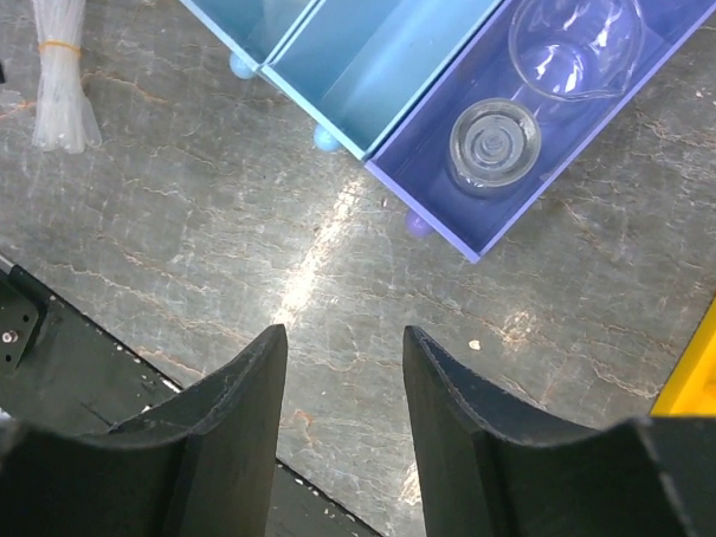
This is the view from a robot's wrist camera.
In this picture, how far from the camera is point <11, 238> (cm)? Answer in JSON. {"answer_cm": 38.8}
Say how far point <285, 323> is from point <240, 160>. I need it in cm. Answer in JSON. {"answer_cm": 12.2}
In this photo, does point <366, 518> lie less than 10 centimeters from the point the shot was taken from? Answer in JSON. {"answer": false}
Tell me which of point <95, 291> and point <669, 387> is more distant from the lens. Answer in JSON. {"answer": "point <95, 291>"}
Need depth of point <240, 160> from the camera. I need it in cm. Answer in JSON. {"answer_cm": 33.4}
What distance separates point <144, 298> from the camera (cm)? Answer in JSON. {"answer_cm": 35.8}
